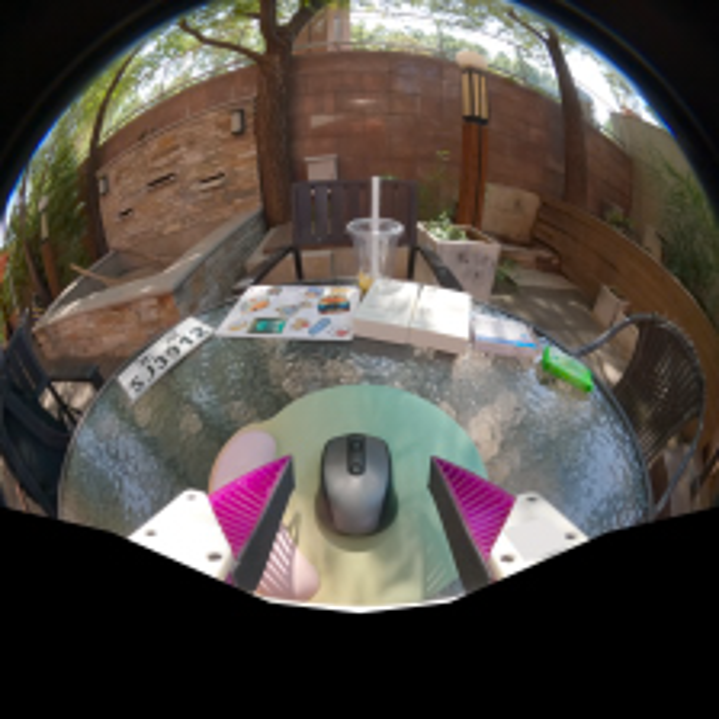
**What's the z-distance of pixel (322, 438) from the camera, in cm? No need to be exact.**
about 25 cm

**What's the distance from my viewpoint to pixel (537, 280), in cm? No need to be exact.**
about 229 cm

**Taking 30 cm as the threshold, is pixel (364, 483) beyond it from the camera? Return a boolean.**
false

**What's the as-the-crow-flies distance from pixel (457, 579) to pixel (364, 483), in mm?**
about 111 mm

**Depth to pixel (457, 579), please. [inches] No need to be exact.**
about 6 in

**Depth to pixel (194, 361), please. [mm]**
about 340 mm

